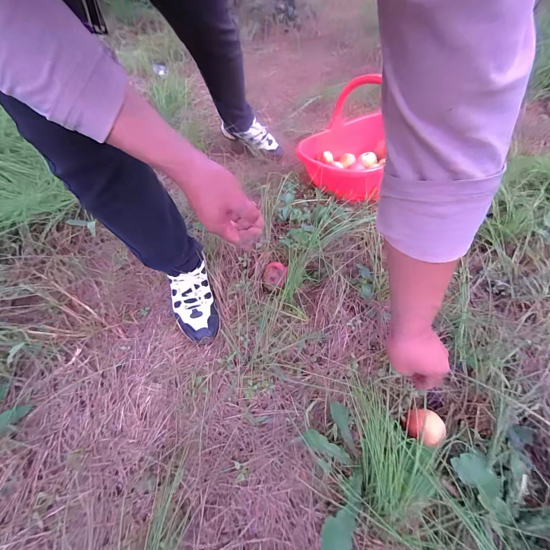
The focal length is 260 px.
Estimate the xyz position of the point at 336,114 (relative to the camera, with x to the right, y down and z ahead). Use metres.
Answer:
(0.227, -0.589, 0.963)

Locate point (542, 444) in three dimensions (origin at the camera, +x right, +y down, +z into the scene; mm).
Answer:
(515, 326, 507)

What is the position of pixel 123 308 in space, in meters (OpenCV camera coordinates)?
(-0.395, 0.086, 0.686)

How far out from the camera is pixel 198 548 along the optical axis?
449mm

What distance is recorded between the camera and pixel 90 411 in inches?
22.15

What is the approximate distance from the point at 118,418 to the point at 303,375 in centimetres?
40.0

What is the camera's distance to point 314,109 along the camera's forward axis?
131.5 cm

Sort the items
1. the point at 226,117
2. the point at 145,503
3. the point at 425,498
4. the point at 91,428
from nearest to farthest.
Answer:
1. the point at 425,498
2. the point at 145,503
3. the point at 91,428
4. the point at 226,117

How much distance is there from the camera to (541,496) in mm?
467

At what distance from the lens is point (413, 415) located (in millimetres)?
549

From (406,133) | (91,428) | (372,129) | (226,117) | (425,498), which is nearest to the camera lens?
(406,133)

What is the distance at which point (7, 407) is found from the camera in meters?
0.55

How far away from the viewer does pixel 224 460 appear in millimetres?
526

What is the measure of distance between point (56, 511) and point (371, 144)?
1361 mm

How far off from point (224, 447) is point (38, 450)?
362 millimetres

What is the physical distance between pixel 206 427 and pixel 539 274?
34.65 inches

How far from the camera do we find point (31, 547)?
0.44 m

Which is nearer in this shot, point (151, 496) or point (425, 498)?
point (425, 498)

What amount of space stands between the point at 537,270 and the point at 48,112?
0.99 m

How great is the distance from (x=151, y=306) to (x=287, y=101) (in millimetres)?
1244

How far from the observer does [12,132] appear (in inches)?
35.69

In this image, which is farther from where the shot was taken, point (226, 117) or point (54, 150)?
point (226, 117)

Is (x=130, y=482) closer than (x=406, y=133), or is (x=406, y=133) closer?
(x=406, y=133)
